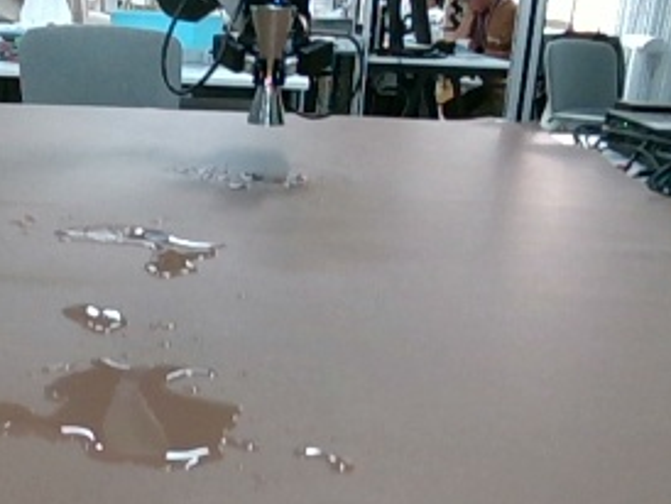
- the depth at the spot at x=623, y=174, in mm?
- 1255 millimetres
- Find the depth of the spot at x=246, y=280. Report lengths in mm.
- 684 millimetres
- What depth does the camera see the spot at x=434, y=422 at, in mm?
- 469 millimetres
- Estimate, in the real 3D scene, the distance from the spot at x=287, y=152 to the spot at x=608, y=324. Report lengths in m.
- 0.706 metres
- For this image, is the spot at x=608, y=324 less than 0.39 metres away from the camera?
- no
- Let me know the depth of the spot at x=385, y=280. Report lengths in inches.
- 28.0 inches
